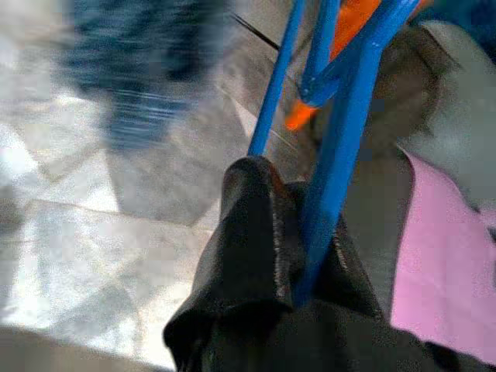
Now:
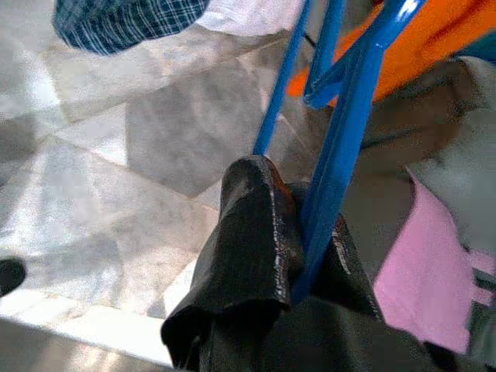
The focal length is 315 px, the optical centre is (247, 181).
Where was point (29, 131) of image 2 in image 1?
[12, 201]
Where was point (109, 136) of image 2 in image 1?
[95, 185]
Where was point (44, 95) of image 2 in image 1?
[19, 161]
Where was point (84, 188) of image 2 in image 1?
[80, 244]
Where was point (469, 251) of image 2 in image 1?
[479, 211]
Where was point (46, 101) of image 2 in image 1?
[22, 167]
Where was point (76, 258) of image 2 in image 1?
[89, 318]
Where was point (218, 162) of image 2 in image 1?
[210, 183]
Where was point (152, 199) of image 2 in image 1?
[152, 238]
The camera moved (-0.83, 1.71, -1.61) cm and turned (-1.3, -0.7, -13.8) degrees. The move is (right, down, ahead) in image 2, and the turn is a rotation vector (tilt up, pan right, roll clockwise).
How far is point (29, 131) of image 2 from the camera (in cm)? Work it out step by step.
Same point in image 1: (12, 201)
Lens distortion: small
With the camera's turn undone = (12, 201) rotated by (1.3, 0.7, 13.8) degrees = (21, 138)
Parallax in x = 21 - 29 = -8 px, too small to triangulate
Estimated depth ~ 73.2 cm
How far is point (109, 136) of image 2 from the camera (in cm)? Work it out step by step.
Same point in image 1: (95, 185)
Lens distortion: small
With the camera's turn undone = (95, 185) rotated by (1.3, 0.7, 13.8) degrees = (104, 142)
Parallax in y = 142 - 136 = 6 px, too small to triangulate
Estimated depth ~ 77.6 cm
